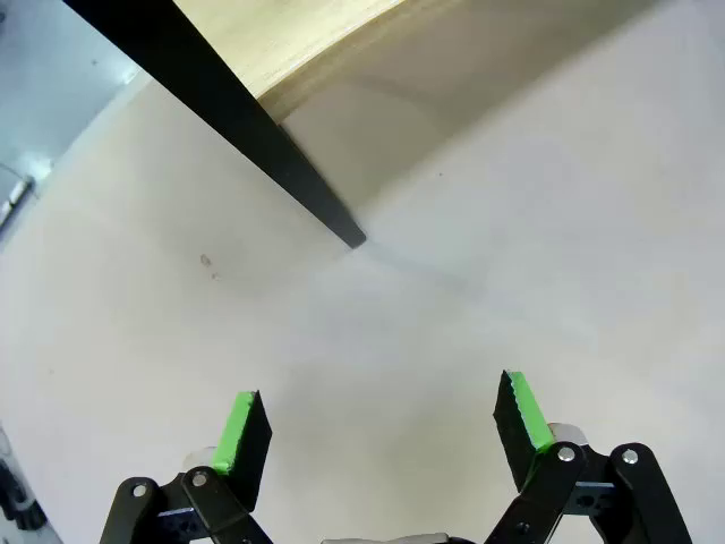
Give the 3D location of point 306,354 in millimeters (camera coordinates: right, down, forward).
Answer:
(-36, 35, 225)

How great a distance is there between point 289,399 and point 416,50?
0.24 meters

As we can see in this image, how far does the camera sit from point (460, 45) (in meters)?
0.24

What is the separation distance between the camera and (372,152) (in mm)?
235

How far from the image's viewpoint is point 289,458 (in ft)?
0.72

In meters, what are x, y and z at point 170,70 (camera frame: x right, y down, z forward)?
(-0.043, -0.048, 0.072)

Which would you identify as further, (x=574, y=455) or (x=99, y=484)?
(x=99, y=484)

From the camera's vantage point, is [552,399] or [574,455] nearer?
[574,455]

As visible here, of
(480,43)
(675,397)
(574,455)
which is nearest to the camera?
(574,455)

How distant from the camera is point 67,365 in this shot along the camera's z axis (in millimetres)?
238

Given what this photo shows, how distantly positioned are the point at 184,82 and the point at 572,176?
222 millimetres

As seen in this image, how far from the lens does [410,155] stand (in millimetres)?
232

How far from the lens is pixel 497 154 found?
0.23 m

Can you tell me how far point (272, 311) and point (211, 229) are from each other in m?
0.07

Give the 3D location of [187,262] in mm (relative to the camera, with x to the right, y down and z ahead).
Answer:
(-114, -19, 237)

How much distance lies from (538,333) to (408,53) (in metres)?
0.20

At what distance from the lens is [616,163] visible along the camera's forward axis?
22.2 cm

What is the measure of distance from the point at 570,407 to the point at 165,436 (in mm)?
247

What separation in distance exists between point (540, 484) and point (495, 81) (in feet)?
0.79

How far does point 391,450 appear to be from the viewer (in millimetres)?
217

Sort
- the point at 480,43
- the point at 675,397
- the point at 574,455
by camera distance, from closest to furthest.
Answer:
the point at 574,455
the point at 675,397
the point at 480,43

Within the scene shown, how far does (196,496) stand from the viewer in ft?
0.26

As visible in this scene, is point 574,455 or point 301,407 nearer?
point 574,455
